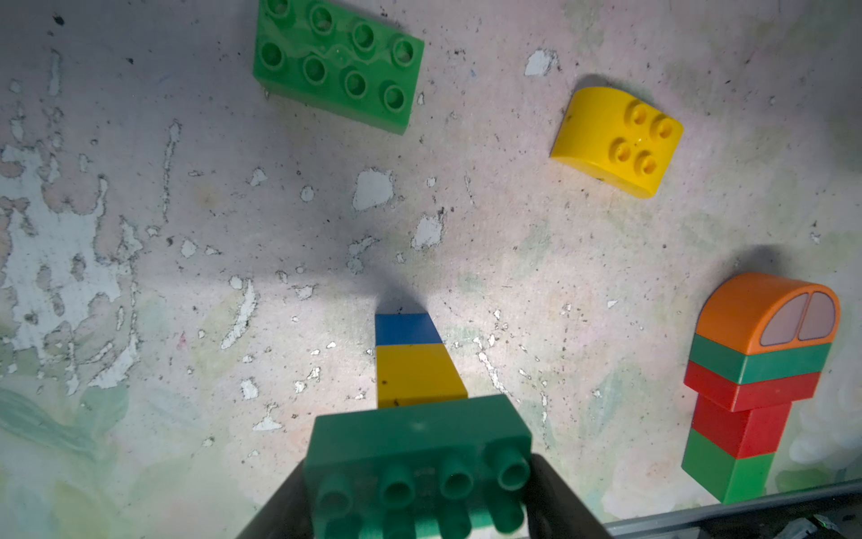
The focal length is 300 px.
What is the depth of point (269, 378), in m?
0.173
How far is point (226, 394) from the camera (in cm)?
17.2
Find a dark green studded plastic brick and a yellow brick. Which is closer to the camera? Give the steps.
Dark green studded plastic brick: at (333, 60), depth ≈ 12.3 cm
Yellow brick: at (617, 139), depth ≈ 14.6 cm
Comparison: 12.3 < 14.6
Closer to the camera: dark green studded plastic brick
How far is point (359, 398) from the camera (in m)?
0.185
